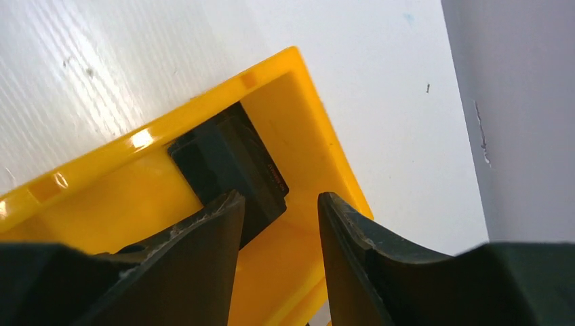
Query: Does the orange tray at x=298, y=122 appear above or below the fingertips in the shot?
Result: In the shot, the orange tray at x=298, y=122 is above the fingertips.
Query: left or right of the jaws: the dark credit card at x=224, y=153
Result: The side of the gripper that the dark credit card at x=224, y=153 is on is the left.
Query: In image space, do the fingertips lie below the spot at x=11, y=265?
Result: No.
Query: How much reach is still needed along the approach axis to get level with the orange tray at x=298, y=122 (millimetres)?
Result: Only counting the approach direction, the orange tray at x=298, y=122 is forward of the fingertip plane by 44 millimetres.
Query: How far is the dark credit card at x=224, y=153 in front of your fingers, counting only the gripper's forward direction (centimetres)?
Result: In the pointing direction, the distance still to close between the jaws and the dark credit card at x=224, y=153 is 5.3 centimetres.
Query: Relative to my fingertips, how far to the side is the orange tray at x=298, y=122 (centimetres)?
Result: The left-right offset of the orange tray at x=298, y=122 with respect to the end effector is 1.0 centimetres right.
